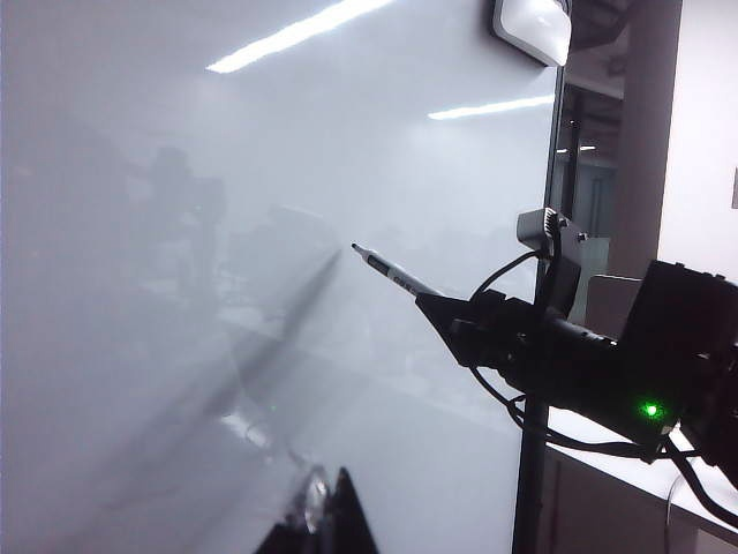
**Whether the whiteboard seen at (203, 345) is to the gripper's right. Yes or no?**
no

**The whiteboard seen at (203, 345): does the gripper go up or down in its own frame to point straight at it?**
In the gripper's frame, pointing straight at the whiteboard seen at (203, 345) requires the gripper to move down.

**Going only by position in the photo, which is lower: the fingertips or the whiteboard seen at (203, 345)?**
In the photo, the fingertips appear lower than the whiteboard seen at (203, 345).

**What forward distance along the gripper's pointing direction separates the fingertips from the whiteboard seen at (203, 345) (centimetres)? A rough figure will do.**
Moving straight along its axis, the tool tip reaches the level of the whiteboard seen at (203, 345) after 28 centimetres.

